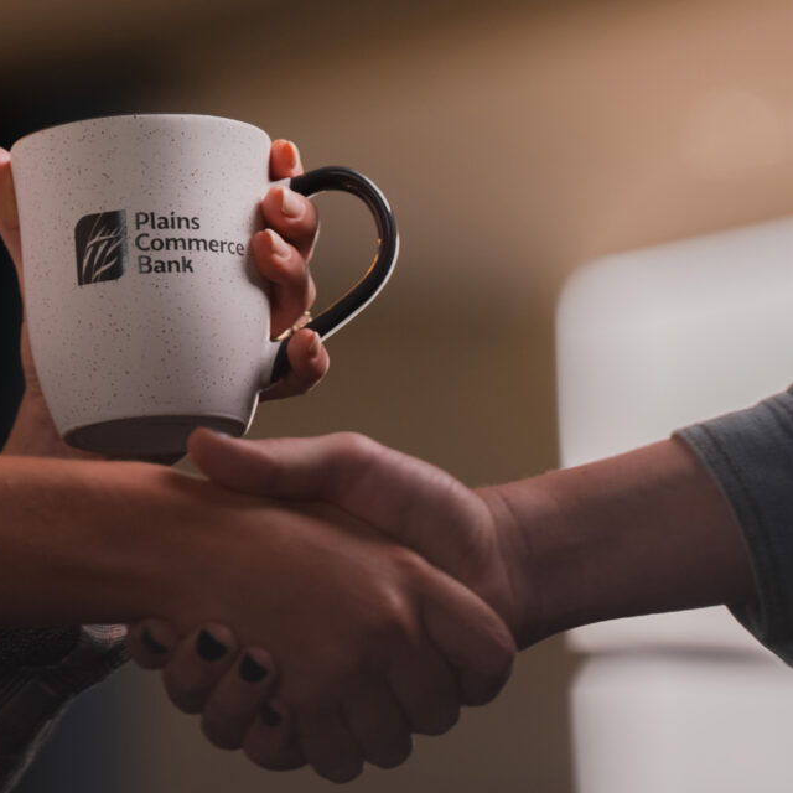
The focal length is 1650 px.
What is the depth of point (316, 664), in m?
0.61
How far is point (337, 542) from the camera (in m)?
0.62
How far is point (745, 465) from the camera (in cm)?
66.6
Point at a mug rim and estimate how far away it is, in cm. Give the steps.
Location: (140, 115)
Edge pixels: (9, 148), (262, 128)
Span in pixels = √((262 − 9)² + (148 − 128)²) = 254 px
Actual span ≈ 9.6 cm
Distance from the camera = focal length × actual span / span in pixels = 1650 × 9.6 / 254 = 62.4 cm
